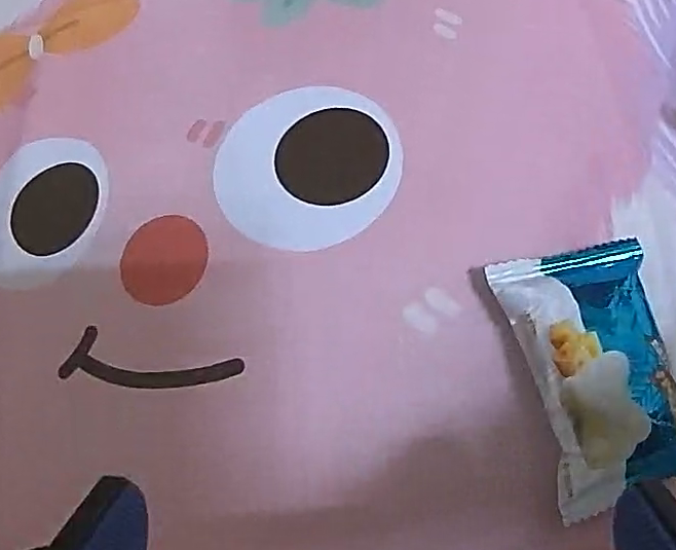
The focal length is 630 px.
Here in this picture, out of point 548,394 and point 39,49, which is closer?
point 548,394

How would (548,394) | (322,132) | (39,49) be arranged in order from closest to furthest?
(548,394) → (322,132) → (39,49)

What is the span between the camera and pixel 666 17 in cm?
22.9

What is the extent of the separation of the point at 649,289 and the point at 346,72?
0.14m

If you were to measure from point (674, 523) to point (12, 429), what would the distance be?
206 millimetres

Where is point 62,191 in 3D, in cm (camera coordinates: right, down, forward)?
(-11.0, -3.4, 23.3)

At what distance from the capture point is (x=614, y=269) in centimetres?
18.0

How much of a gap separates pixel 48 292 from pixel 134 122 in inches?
2.95

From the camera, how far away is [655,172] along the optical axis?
0.667ft

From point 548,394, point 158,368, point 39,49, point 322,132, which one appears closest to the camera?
point 548,394

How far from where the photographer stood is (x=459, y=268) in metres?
0.20

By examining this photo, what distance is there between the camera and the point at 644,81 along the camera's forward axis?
0.716 ft

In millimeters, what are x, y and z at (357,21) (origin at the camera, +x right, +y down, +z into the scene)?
(7, -104, 245)

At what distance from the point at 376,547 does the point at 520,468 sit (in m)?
0.05

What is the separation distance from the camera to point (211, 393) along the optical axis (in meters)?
0.20

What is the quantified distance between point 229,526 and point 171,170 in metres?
0.13

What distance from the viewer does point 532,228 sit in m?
0.20

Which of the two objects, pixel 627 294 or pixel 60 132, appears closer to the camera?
pixel 627 294

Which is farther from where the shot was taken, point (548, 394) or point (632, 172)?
point (632, 172)

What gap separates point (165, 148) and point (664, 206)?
0.18 m

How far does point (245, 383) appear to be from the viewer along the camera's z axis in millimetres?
195

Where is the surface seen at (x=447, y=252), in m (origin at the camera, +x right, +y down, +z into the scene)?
(0.035, -0.007, 0.202)

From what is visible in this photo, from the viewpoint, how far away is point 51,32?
0.891 ft
